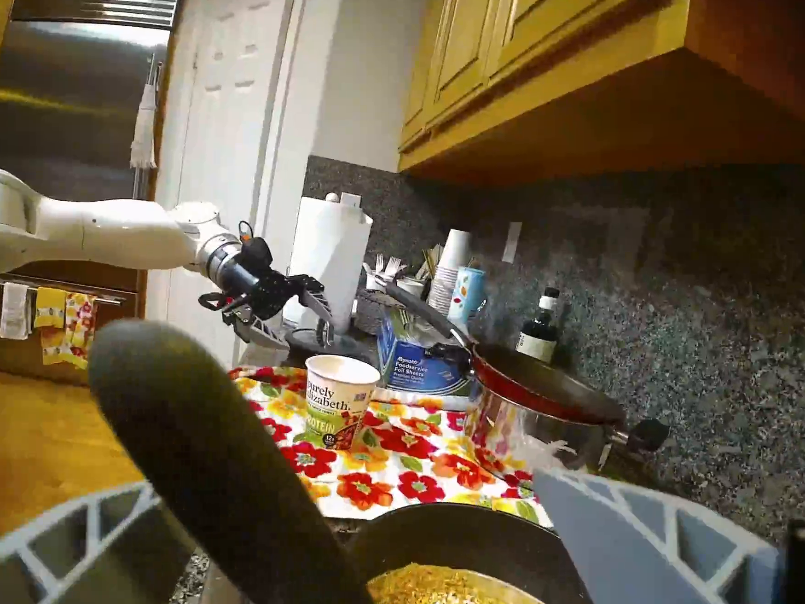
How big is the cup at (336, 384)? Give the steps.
True size ≈ 10.5 cm
Endpoints: (317, 432), (348, 357)
Size in pixels = √((348 - 317)² + (432 - 357)²) = 81 px
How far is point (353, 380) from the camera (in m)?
0.564
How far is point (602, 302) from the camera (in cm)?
80.2
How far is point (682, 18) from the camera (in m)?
0.295
